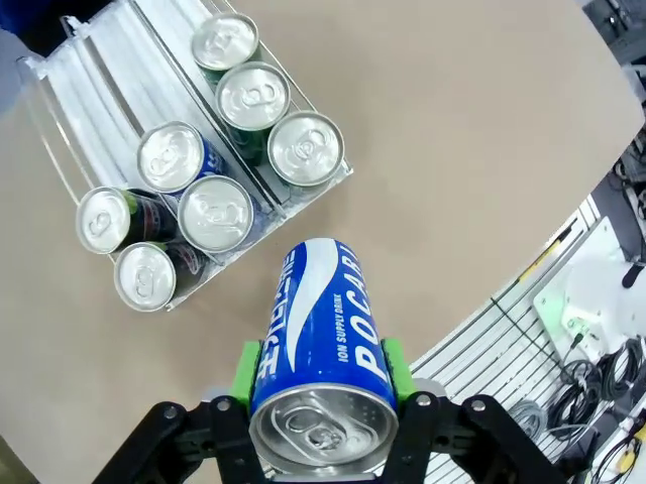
### Between the point at (360, 286) and the point at (261, 361), which is nearer the lens?
Weighing the point at (261, 361) against the point at (360, 286) for camera distance, the nearer is the point at (261, 361).

### For the log: distance between the point at (336, 411) and the blue Pocari can at (323, 304)?
Measured point to point, the point at (336, 411) and the blue Pocari can at (323, 304) are 4.7 cm apart.

### Check whether the distance from the camera to the blue Pocari can at (323, 304) exceeds 6 cm. (yes/no)
Yes

### Report the depth value at the point at (374, 169).
The camera is separated from the point at (374, 169) by 38.6 cm.

